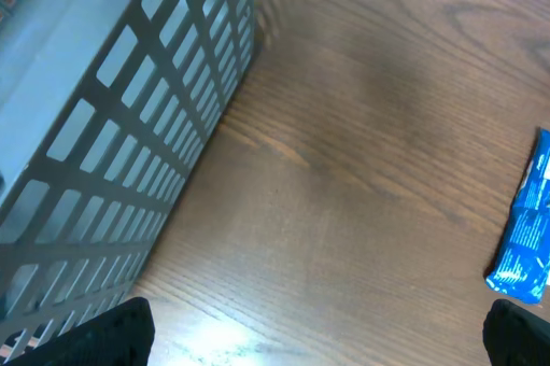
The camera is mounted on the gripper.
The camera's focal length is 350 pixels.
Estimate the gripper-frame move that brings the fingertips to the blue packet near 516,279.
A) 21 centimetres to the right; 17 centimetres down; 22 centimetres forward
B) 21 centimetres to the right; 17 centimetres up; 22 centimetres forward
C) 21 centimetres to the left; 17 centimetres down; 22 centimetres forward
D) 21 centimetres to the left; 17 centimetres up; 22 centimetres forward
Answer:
A
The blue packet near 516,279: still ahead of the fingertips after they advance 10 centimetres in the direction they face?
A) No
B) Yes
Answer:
B
